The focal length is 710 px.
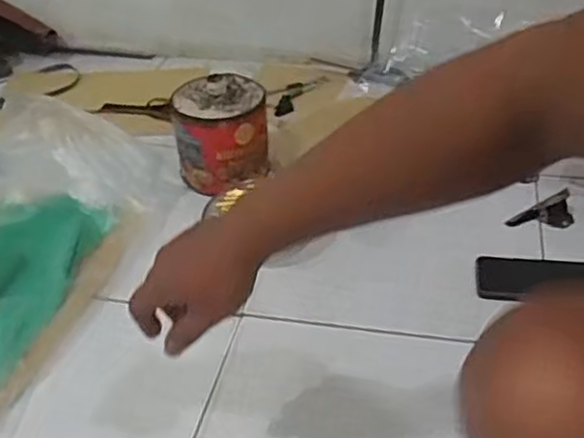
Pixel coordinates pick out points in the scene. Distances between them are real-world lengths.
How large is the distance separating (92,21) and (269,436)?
3.966ft

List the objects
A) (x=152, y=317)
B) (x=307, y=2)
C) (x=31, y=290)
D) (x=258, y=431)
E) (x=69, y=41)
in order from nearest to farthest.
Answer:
(x=152, y=317)
(x=258, y=431)
(x=31, y=290)
(x=307, y=2)
(x=69, y=41)

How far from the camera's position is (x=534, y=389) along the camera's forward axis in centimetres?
33.9

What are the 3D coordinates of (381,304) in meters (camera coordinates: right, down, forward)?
(0.122, 0.116, 0.958)

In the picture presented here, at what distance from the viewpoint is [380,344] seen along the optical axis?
35.32 inches

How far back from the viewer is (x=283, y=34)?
5.357 ft

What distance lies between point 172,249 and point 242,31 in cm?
117.7

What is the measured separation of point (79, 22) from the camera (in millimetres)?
1676

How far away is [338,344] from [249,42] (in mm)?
979

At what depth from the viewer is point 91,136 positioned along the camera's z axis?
1093 millimetres

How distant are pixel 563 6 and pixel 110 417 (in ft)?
3.583

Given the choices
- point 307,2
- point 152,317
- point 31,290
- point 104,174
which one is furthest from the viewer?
point 307,2

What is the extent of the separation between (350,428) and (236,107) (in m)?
0.535

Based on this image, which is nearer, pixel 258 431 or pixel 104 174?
pixel 258 431

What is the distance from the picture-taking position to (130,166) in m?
1.111

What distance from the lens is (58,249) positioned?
1.018 meters

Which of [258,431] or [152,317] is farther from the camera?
[258,431]

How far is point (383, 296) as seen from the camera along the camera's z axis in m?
0.959

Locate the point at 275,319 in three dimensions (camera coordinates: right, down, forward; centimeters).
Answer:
(-2.1, 13.3, 93.9)

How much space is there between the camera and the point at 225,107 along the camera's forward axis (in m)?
1.094

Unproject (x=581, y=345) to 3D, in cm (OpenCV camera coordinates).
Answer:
(14.1, 6.2, 33.9)

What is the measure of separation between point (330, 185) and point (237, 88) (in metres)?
0.699
